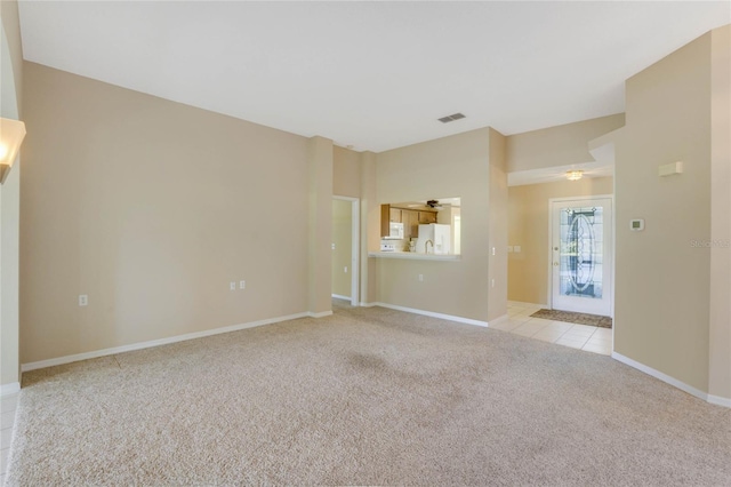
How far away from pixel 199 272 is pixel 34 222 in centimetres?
164

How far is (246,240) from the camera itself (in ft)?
16.0

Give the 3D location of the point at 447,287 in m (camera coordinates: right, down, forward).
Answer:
(1.35, 0.73, 5.57)

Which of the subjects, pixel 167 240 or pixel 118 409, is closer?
pixel 118 409

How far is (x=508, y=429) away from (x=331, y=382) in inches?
58.7

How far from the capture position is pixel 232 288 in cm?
473

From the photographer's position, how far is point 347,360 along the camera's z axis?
361 centimetres

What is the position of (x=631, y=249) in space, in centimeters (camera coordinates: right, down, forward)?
(276, 7, 350)

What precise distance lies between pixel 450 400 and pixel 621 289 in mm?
2383

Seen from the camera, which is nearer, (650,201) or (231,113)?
(650,201)

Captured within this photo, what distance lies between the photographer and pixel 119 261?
3764mm

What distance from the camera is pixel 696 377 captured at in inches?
112

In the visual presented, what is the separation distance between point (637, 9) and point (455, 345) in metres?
3.51

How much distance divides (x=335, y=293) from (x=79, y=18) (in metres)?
5.89

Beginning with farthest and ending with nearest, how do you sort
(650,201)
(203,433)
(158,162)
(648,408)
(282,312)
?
(282,312) > (158,162) > (650,201) > (648,408) > (203,433)

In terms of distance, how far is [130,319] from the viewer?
3.84 m

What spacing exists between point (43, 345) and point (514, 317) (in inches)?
245

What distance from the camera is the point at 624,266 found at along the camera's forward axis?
141 inches

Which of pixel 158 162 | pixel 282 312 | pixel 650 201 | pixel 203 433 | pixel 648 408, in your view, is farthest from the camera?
pixel 282 312

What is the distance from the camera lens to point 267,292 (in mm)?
5125

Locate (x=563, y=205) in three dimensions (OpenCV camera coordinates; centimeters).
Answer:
(371, -72, 632)

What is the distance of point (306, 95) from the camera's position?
393cm

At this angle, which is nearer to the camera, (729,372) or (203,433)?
(203,433)
